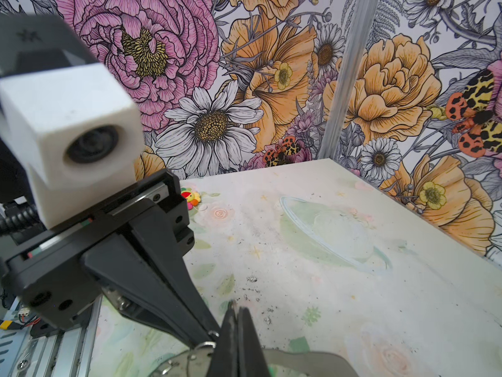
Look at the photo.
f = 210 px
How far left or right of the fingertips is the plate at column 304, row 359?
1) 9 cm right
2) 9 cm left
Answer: 1
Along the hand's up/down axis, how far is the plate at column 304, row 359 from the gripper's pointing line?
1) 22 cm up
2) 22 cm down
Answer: 2
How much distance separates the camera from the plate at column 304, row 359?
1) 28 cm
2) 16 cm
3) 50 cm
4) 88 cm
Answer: 1
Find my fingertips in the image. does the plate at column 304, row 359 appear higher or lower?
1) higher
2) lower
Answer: 2
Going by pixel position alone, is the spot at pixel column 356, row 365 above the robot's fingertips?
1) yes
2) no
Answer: 2
